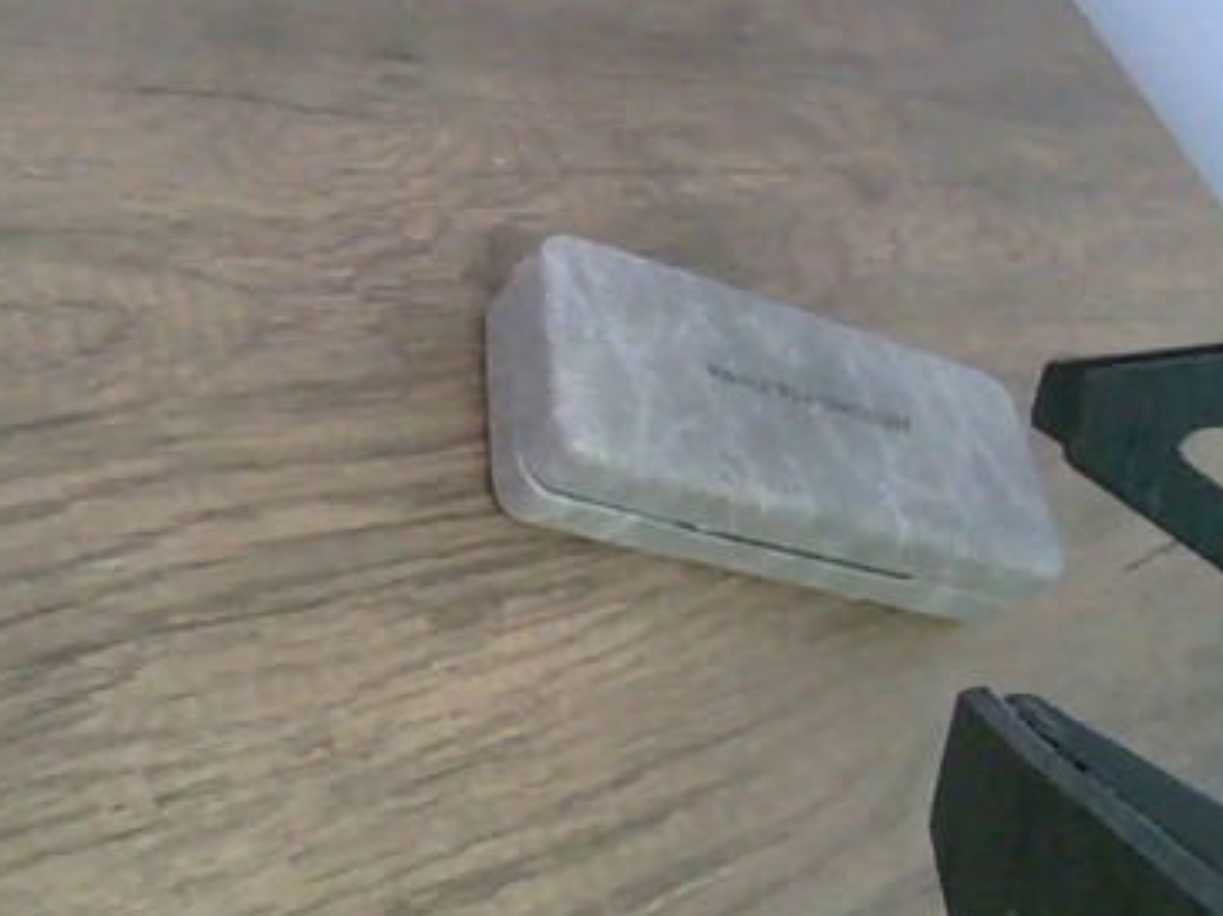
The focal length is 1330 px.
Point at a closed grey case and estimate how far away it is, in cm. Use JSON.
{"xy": [766, 422], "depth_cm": 32.8}
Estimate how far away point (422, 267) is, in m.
0.352
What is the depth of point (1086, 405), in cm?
19.5
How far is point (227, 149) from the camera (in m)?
0.343
